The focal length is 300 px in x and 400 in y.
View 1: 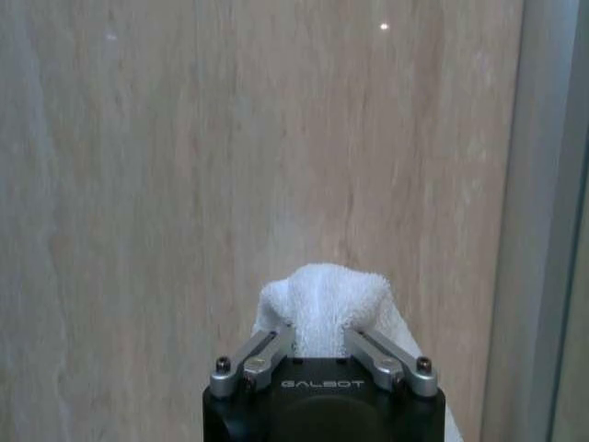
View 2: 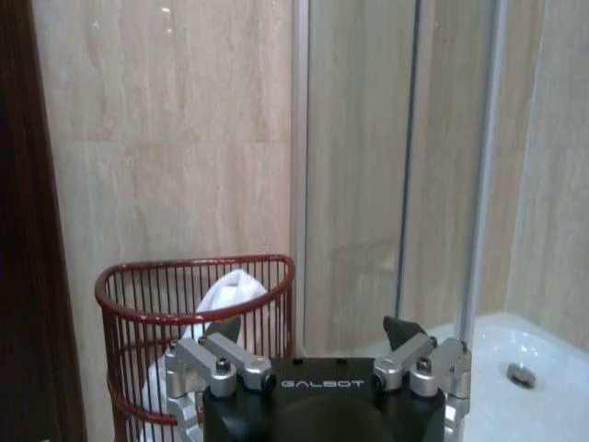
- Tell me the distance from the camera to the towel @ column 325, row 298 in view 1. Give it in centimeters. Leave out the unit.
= 17.2
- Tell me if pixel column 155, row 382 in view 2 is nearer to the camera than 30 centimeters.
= no
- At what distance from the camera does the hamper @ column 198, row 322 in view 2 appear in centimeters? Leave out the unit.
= 45.9
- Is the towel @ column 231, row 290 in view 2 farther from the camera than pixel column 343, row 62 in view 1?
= yes
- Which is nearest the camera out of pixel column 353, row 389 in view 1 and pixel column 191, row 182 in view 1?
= pixel column 353, row 389 in view 1
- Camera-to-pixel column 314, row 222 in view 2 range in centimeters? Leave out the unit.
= 71.7
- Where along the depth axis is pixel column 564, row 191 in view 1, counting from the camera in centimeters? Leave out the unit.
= 21.1
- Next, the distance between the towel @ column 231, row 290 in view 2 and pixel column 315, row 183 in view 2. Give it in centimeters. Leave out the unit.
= 27.6
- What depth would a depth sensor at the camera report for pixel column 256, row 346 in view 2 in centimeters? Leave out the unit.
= 53.7
